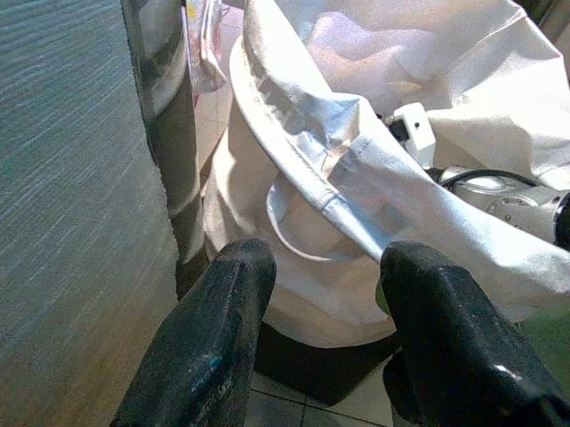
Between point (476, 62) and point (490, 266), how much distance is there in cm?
31.5

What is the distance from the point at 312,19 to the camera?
450mm

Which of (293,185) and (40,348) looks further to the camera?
(293,185)

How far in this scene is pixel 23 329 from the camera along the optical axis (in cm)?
11.1

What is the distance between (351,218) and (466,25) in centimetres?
33.9

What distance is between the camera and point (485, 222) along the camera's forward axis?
0.21m

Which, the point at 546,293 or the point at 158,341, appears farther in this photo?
the point at 546,293

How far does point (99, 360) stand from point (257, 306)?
11.2 centimetres

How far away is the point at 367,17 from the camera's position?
0.45m

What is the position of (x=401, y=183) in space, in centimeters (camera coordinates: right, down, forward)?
(6.9, -2.1, 21.7)

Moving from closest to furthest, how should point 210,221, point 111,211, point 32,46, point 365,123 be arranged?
point 32,46 → point 111,211 → point 365,123 → point 210,221

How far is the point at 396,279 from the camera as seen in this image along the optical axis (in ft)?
0.31

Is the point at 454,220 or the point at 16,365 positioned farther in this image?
the point at 454,220

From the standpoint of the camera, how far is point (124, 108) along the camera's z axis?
13.9cm

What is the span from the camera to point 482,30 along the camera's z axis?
0.42 m

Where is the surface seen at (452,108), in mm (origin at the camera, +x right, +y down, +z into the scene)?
(210, -140, 454)

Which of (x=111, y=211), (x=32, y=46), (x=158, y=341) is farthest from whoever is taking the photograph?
(x=111, y=211)

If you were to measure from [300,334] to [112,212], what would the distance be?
0.34 meters

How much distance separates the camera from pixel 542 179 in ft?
1.11

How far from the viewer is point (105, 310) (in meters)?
0.15

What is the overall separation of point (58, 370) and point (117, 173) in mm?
76

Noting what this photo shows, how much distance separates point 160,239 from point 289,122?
11.5cm

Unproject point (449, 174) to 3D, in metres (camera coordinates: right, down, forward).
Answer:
(0.155, -0.041, 0.344)
